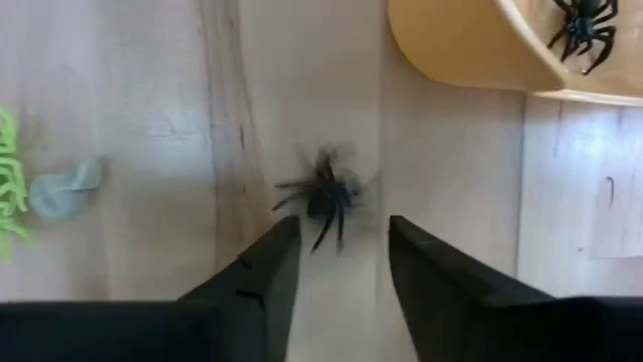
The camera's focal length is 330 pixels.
The camera's distance to the orange tray at <482, 45> comes out to 0.059 metres.
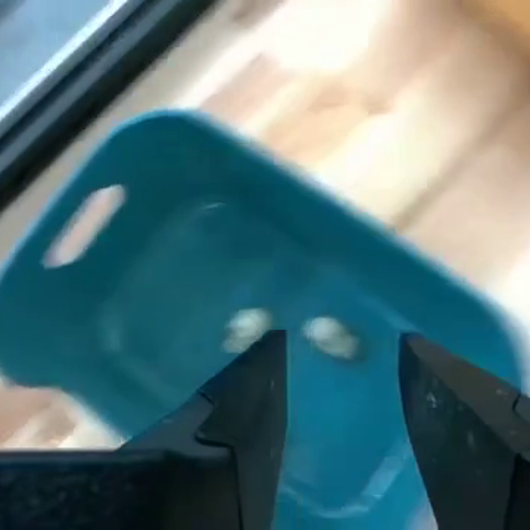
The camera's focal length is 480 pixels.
The camera's distance to the blue tray at <158, 234> comes out to 0.199 metres.
